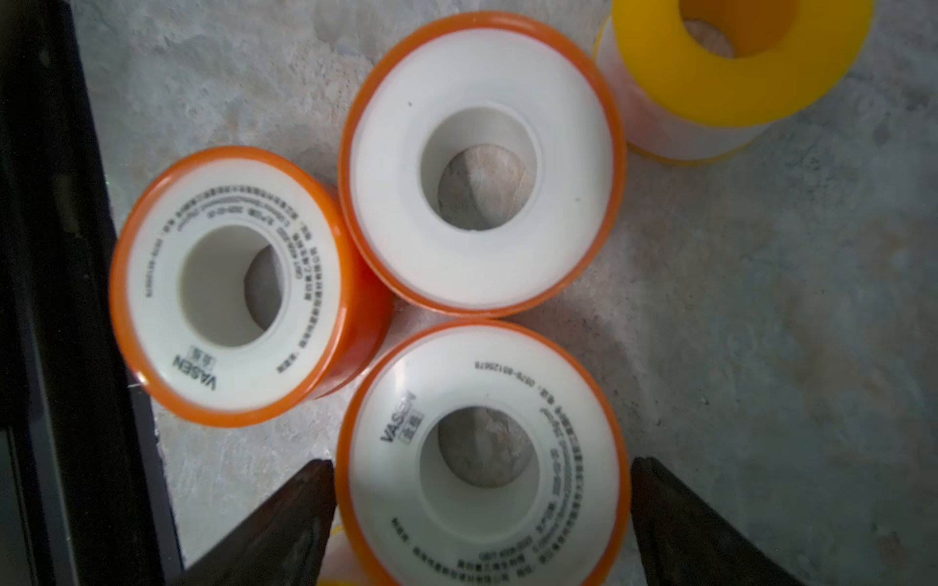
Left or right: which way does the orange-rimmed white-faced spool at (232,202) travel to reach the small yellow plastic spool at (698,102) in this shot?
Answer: Right.
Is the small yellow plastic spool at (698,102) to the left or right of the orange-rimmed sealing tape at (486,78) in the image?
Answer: Right.
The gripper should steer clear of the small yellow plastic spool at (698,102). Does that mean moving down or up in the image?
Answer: Down.
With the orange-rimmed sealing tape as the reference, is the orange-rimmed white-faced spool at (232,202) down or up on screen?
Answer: Down.
